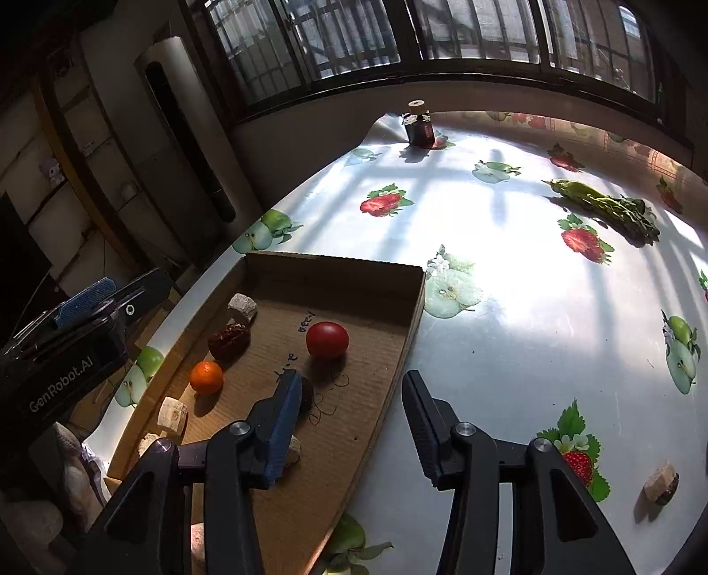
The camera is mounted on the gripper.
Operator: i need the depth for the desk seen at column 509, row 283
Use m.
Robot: approx. 0.209 m
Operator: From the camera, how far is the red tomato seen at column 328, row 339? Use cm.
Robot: approx. 19.1 cm
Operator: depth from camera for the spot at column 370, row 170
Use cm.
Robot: approx. 42.9 cm
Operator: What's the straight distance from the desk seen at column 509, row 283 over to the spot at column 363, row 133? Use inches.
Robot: approx. 50.1 in
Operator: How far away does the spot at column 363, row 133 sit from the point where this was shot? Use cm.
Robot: approx. 116.1 cm
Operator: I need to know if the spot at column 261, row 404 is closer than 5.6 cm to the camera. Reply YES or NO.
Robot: NO
